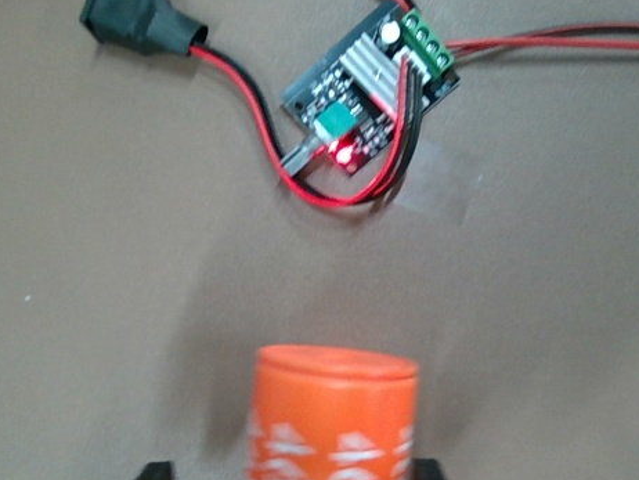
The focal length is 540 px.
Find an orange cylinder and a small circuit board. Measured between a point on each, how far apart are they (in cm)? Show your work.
Orange cylinder: pixel (331, 418), depth ≈ 12.3 cm
Small circuit board: pixel (343, 100), depth ≈ 17.1 cm
Offset across the image ≈ 8.9 cm
Depth offset = 17.1 − 12.3 = 4.8 cm
Straight-line distance = √(offset across the image² + depth offset²) = √(8.9² + 4.8²) = 10.1 cm
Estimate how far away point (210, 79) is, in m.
0.18
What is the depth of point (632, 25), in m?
0.18
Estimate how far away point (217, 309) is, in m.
0.18
